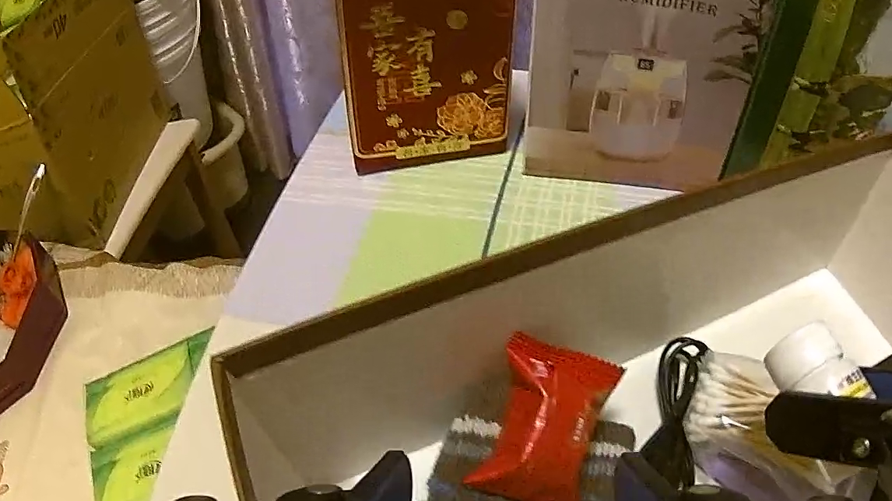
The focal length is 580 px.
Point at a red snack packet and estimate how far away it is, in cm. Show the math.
Location: (561, 388)
Edge pixels: (517, 500), (567, 349)
Size in the image = √((567 − 517)² + (500 − 349)²) = 159 px
Physical size ≈ 6.3 cm
Depth = focal length × physical size ÷ size in the image = 580 × 6.3 ÷ 159 = 23.0 cm
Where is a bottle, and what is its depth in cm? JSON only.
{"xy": [808, 360], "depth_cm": 15.8}
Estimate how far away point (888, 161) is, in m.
0.267
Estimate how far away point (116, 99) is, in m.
0.781
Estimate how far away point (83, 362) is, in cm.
59.0
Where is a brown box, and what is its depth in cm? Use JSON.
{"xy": [51, 311], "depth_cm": 60.5}
